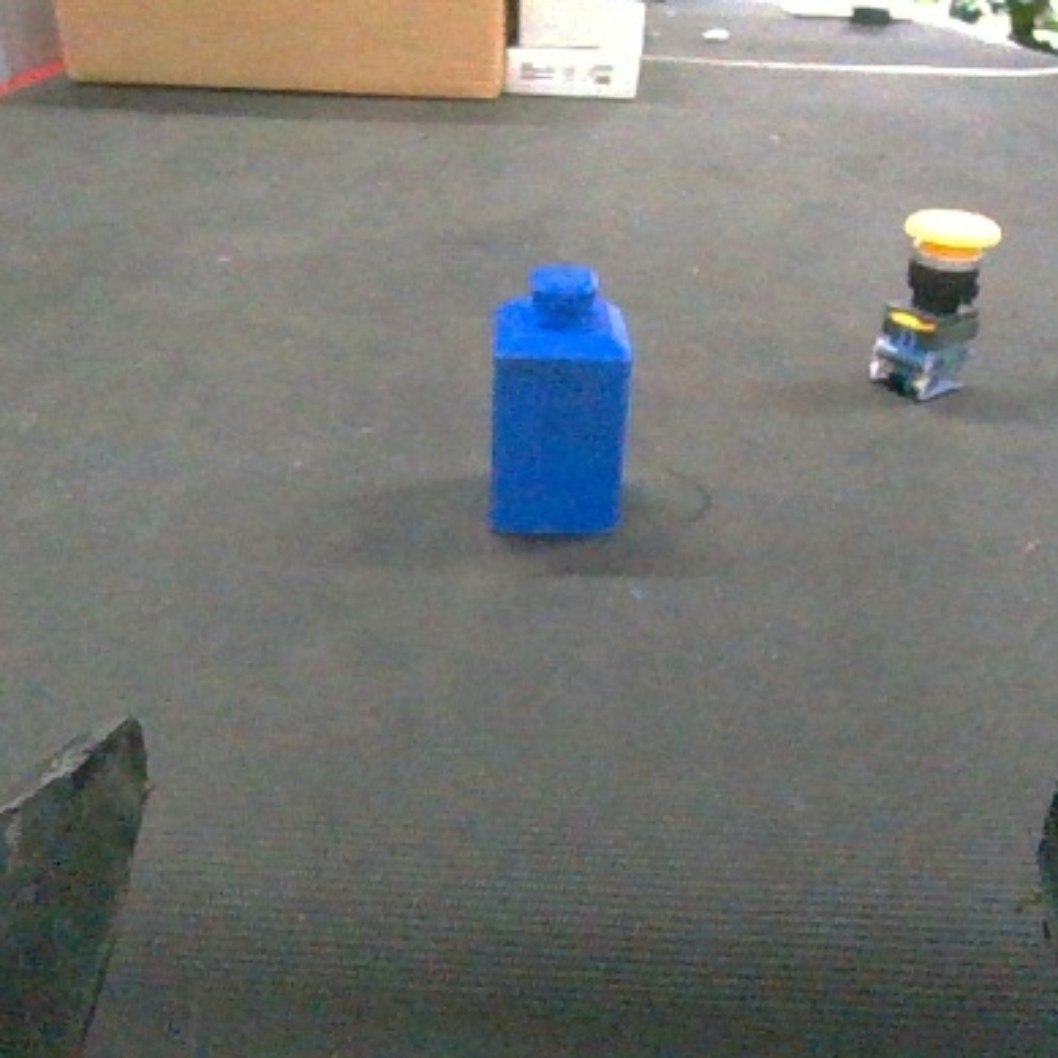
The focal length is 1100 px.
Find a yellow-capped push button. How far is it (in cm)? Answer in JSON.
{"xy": [947, 232], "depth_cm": 47.2}
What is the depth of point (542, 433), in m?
0.380
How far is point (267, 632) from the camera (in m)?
0.352
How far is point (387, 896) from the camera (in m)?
0.275
